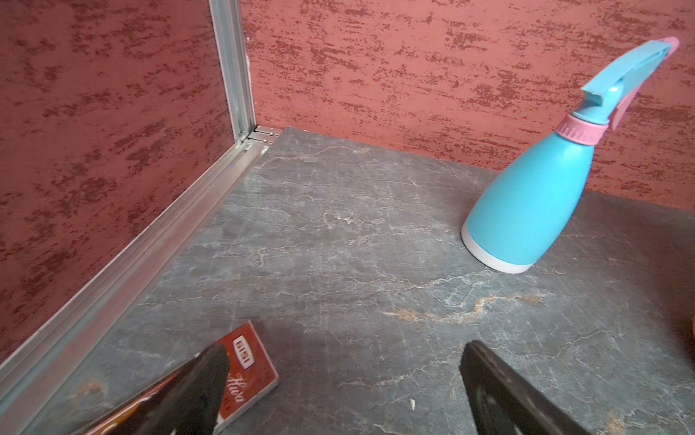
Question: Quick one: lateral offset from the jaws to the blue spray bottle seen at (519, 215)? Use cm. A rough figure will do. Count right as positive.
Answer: 17

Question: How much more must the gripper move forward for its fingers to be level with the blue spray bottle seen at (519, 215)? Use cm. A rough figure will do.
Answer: 15

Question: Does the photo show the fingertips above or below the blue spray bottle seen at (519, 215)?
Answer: below

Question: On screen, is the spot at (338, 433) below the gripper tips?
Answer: yes

